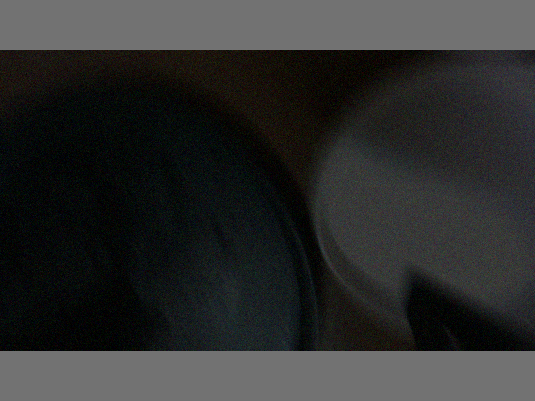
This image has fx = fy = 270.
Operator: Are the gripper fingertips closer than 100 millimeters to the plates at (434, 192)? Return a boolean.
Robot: False
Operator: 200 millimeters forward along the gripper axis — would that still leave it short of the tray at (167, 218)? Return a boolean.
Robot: False
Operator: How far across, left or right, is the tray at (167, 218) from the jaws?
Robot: Just about 84 millimeters left.
